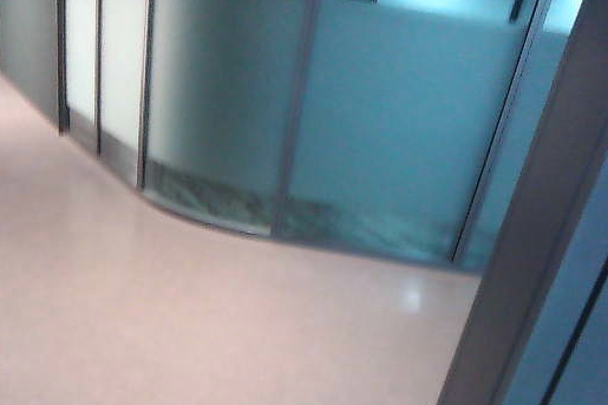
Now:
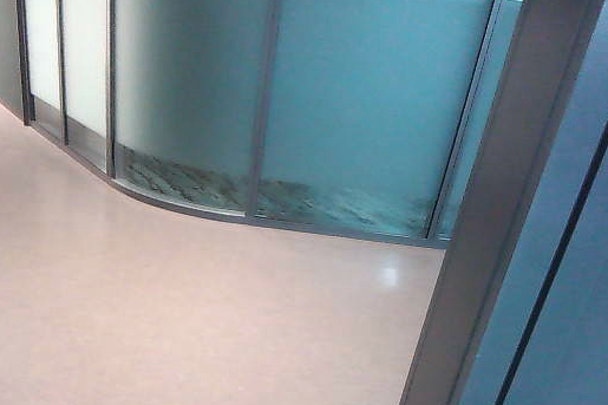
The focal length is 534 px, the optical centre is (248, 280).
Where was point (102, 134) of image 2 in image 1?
[134, 146]
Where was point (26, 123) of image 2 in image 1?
[61, 133]
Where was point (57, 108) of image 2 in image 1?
[91, 119]
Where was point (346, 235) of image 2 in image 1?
[370, 256]
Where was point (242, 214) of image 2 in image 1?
[267, 231]
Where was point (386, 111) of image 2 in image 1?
[415, 135]
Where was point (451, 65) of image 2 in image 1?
[483, 92]
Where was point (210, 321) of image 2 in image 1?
[232, 338]
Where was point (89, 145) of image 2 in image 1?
[120, 158]
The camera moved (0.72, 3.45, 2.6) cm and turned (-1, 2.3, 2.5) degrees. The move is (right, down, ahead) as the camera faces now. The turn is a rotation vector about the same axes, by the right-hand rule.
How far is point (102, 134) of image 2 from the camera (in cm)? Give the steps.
Same point in image 1: (134, 146)
Lens distortion: small
Without the rotation = (134, 146) rotated by (1, -2.3, -2.5) degrees = (105, 140)
Parallax in y = 140 - 134 = 6 px, too small to triangulate
Depth by eye: about 312.3 cm
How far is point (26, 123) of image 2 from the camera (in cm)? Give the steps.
Same point in image 1: (61, 133)
Lens distortion: small
Without the rotation = (61, 133) rotated by (1, -2.3, -2.5) degrees = (29, 130)
Parallax in y = 130 - 123 = 7 px, too small to triangulate
Depth by eye: about 390.6 cm
